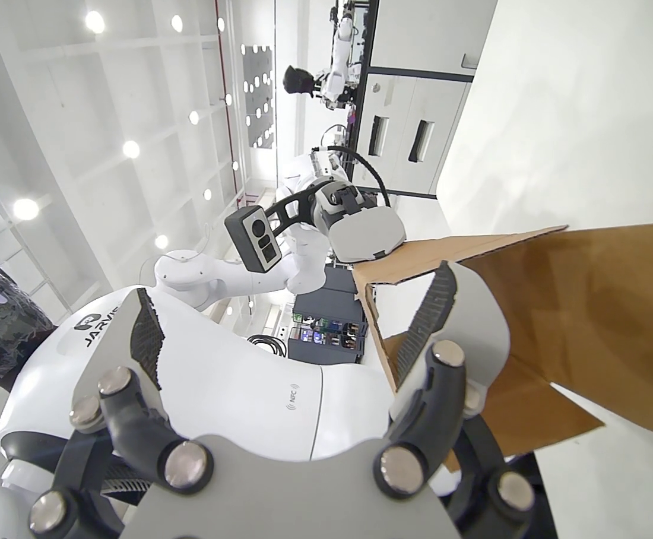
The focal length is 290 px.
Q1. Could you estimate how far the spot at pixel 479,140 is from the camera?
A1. 50.0 cm

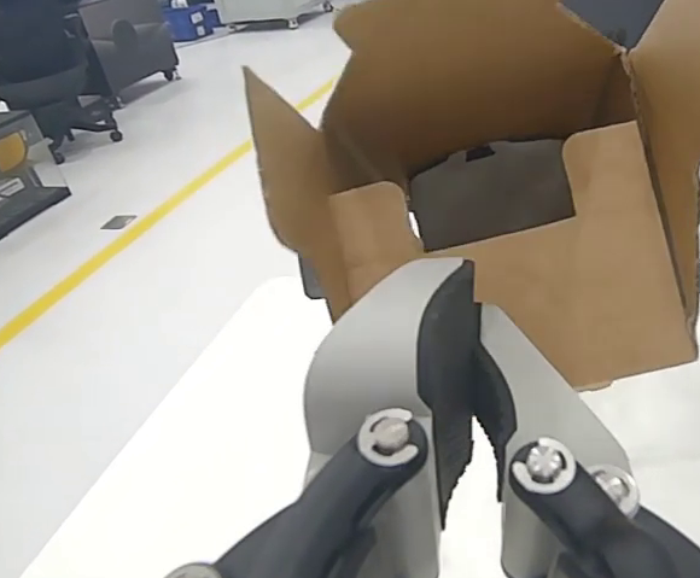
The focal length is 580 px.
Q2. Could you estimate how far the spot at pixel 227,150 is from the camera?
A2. 324.7 cm

